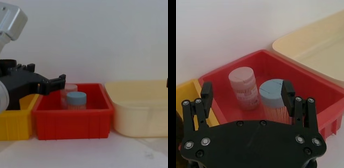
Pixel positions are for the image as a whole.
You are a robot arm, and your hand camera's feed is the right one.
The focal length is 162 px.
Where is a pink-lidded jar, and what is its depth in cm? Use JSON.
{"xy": [242, 84], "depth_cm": 29.8}
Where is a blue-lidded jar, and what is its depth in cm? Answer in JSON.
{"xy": [272, 92], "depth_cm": 24.7}
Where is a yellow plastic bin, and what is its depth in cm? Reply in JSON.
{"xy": [186, 90], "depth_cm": 35.6}
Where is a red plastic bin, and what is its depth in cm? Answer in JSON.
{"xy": [335, 97], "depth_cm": 24.7}
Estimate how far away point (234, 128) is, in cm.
11.3
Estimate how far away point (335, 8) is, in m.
0.482
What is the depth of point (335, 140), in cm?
25.7
